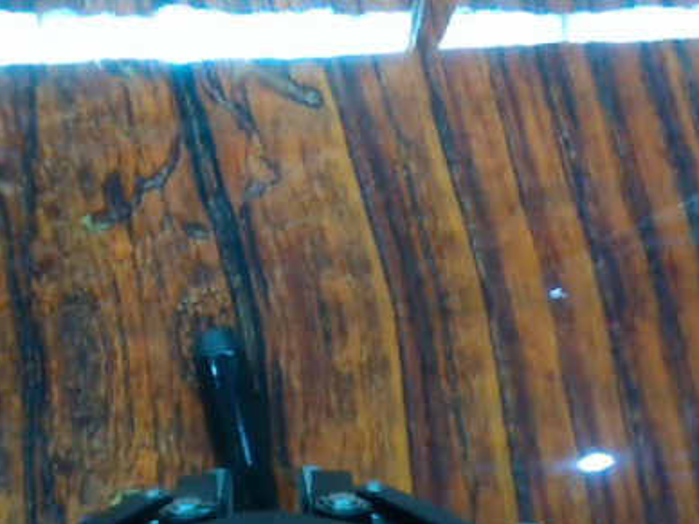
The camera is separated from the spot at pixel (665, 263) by 0.327m.
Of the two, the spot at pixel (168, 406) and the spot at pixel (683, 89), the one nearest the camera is the spot at pixel (168, 406).
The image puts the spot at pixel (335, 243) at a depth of 0.316m.
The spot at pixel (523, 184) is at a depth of 0.329m.
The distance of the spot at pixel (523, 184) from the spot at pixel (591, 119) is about 0.040m.
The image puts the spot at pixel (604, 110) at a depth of 0.338m.
